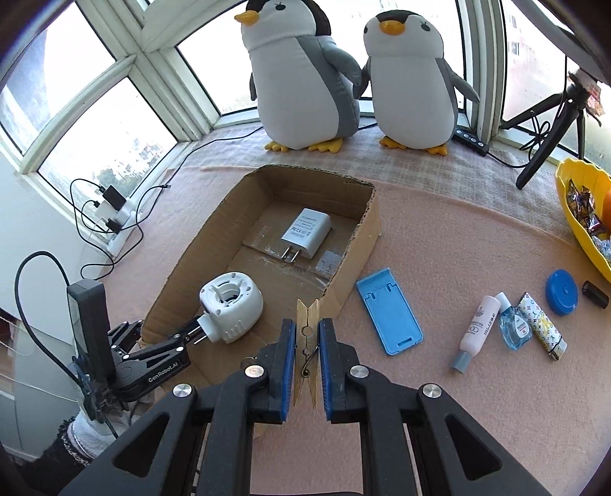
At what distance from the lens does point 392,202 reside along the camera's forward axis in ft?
0.856

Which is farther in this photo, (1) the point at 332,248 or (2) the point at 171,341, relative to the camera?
(1) the point at 332,248

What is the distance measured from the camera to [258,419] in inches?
2.45

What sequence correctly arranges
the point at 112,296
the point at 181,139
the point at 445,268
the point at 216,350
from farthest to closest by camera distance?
the point at 181,139 → the point at 112,296 → the point at 216,350 → the point at 445,268

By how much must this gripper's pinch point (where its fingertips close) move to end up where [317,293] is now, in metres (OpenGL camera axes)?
(0.010, 0.009, -0.103)

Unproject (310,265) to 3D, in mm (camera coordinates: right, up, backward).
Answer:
(4, 0, -249)

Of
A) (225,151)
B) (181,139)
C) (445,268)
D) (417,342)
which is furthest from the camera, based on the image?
(181,139)

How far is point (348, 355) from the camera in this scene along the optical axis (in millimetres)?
87

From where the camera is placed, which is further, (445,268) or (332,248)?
(332,248)

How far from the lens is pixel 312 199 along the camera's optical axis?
0.277 meters

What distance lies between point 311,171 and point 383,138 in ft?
0.551

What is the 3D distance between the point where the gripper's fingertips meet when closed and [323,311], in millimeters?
48

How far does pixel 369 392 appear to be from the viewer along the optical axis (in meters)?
0.065

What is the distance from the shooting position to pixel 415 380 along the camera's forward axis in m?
0.169

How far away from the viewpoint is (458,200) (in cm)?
22.9

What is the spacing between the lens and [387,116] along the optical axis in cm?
26.6

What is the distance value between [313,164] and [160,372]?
338 millimetres

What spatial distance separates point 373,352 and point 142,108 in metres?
0.784

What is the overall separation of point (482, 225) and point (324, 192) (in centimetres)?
18.7

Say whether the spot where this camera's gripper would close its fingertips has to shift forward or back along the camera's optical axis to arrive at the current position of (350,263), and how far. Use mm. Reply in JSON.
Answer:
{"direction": "forward", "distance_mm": 59}

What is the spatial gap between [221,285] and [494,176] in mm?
371

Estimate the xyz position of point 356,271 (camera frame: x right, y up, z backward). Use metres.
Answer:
(0.045, -0.006, -0.213)

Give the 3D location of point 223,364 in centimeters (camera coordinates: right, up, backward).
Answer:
(-8.9, -10.7, -22.8)

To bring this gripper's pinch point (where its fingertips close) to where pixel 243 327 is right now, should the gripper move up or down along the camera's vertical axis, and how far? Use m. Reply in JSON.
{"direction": "down", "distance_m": 0.022}

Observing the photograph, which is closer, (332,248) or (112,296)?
(332,248)

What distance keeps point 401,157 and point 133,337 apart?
1.417 ft

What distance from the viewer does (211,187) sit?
0.410 m
